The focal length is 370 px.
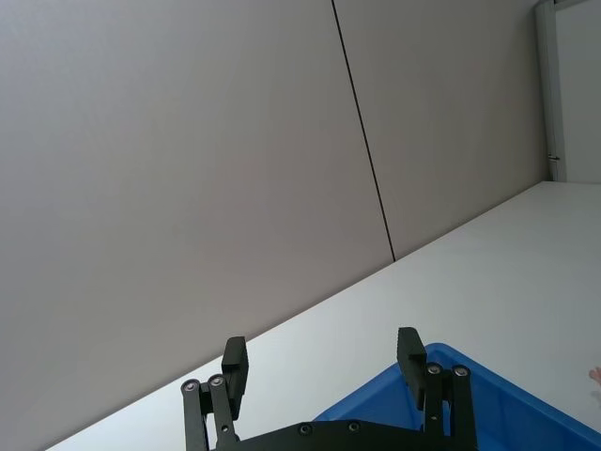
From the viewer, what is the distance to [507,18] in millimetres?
661

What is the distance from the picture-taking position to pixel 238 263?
530mm

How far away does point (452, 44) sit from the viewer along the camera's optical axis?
626 millimetres

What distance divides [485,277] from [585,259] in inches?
5.28

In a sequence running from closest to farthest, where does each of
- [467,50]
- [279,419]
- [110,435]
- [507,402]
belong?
[507,402]
[279,419]
[110,435]
[467,50]

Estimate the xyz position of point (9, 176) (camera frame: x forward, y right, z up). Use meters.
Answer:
(0.400, -0.320, 0.048)

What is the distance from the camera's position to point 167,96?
461mm

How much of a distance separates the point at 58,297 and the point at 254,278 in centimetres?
24.5

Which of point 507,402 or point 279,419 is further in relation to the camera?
point 279,419

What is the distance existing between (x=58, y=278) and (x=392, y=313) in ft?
1.401

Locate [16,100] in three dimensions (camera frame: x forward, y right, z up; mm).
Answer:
(397, -310, 130)

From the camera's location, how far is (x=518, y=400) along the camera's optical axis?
264mm

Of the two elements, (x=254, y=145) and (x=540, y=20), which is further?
(x=540, y=20)

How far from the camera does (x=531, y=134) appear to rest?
0.746 meters

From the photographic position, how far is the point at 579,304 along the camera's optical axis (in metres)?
0.439

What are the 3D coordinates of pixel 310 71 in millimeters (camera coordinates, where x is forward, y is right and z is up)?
(536, 12, 215)

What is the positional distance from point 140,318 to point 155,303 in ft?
0.082

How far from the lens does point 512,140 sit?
0.727 metres

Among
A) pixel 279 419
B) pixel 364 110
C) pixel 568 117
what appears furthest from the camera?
pixel 568 117

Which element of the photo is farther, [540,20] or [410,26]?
[540,20]

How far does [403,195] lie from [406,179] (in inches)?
1.10

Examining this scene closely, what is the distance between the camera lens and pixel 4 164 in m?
0.398

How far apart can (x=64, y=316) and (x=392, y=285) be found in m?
0.452
